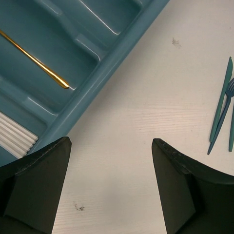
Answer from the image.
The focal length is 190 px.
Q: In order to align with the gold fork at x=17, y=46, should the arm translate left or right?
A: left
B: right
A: A
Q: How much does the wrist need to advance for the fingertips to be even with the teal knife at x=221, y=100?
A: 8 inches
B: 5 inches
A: A
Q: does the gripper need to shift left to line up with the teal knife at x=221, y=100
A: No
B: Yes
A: A
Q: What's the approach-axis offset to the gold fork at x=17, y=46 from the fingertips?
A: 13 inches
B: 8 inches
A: B
